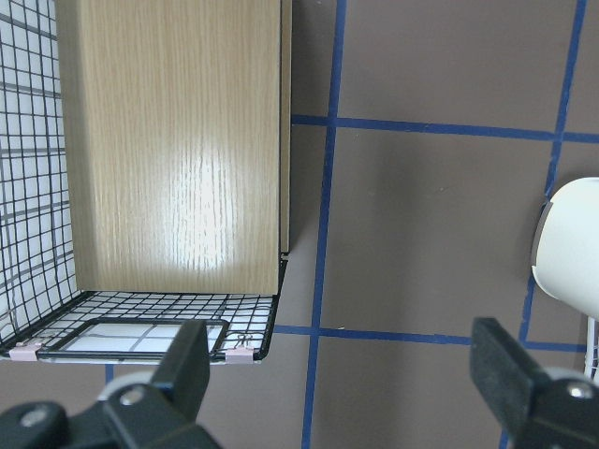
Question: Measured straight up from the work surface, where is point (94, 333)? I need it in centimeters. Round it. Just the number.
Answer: 13

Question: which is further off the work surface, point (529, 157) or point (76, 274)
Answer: point (76, 274)

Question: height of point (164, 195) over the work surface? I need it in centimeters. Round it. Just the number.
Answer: 8

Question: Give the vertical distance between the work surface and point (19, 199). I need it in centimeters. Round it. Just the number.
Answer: 9

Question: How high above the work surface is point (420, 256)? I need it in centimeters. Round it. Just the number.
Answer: 0

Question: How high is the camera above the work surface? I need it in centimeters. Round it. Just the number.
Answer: 48

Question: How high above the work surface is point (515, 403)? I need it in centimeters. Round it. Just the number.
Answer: 37

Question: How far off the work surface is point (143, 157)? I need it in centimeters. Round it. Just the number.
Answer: 8

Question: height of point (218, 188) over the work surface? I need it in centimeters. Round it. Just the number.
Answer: 8

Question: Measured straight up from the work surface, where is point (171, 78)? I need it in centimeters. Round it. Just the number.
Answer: 8

